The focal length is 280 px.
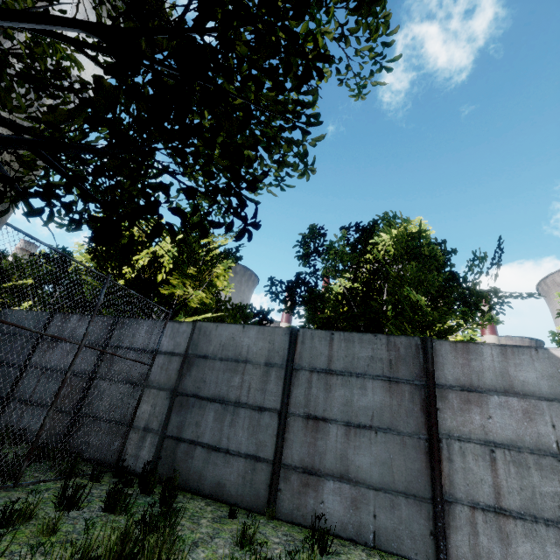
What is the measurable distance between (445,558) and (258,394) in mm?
4113

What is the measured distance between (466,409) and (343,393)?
2.28m

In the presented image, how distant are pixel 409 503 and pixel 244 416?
3469 mm

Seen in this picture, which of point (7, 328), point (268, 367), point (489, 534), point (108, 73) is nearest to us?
point (108, 73)

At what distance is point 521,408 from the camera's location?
16.6 feet

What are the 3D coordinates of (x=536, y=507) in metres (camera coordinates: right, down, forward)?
(4.10, 3.64, 4.47)

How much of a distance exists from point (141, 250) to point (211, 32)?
26.8ft

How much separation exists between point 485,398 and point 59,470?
27.4ft

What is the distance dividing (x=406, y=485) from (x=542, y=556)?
1.94 meters

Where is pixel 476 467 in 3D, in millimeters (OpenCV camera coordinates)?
(3426, 3273, 4883)

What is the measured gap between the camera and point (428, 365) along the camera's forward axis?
5641 mm

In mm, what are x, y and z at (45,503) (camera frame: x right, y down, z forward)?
(-3625, 3449, 4320)

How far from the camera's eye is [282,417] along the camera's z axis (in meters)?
6.01

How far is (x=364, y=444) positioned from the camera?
5430 mm

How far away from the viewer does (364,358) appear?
6.08 metres

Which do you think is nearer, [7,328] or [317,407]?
[317,407]

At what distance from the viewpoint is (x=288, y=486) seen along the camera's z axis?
5.50m

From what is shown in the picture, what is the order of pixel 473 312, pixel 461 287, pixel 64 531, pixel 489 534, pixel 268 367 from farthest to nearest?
pixel 461 287, pixel 473 312, pixel 268 367, pixel 489 534, pixel 64 531

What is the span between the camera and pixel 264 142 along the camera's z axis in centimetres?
376

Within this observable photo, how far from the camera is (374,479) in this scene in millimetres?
5160

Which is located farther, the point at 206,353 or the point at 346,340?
the point at 206,353

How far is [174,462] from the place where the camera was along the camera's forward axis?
6.30 meters

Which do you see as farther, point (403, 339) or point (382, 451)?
point (403, 339)
